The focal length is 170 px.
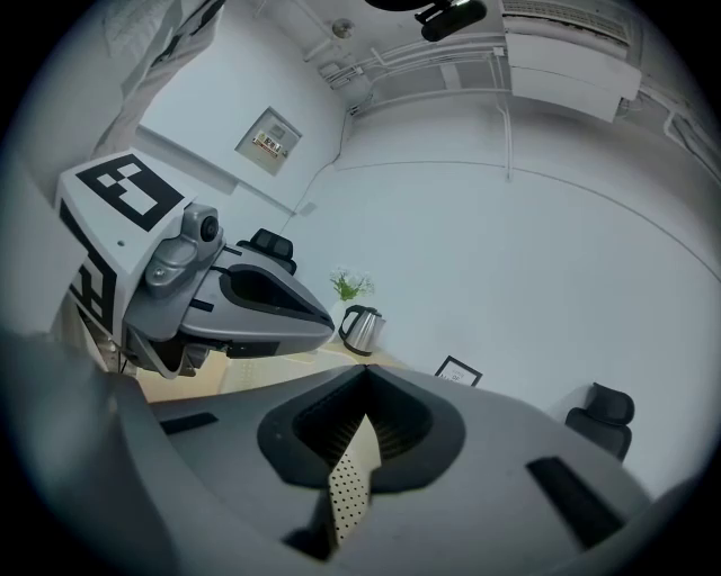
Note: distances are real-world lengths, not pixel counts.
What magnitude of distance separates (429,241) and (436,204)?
0.853 ft

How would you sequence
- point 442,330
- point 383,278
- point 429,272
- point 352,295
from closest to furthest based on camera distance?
point 352,295
point 442,330
point 429,272
point 383,278

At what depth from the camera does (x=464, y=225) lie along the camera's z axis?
0.840 metres

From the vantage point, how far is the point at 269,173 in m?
1.269

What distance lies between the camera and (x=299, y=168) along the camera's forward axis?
1435mm

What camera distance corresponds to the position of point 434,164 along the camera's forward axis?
3.308 feet

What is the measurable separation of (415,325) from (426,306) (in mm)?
119

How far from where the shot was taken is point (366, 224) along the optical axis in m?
1.196

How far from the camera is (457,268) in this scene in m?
0.823

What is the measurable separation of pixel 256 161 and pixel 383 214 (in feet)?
3.987

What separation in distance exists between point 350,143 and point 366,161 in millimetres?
518

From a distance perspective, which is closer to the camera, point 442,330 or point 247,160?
point 442,330

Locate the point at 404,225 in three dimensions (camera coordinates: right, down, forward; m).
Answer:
(0.267, -0.380, 1.035)

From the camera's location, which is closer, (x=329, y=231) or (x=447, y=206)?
(x=447, y=206)

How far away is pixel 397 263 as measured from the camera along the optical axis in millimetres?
1007

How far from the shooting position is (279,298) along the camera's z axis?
0.123m

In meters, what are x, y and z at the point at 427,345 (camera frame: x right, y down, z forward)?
(0.332, 0.315, 0.820)

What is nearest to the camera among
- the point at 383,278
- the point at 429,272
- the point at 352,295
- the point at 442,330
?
the point at 352,295

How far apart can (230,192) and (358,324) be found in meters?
1.490

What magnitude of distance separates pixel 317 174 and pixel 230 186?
866mm

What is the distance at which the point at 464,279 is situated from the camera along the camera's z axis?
0.794 metres

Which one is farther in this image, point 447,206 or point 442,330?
point 447,206

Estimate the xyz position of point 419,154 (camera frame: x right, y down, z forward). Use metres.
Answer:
(0.435, -1.005, 1.086)
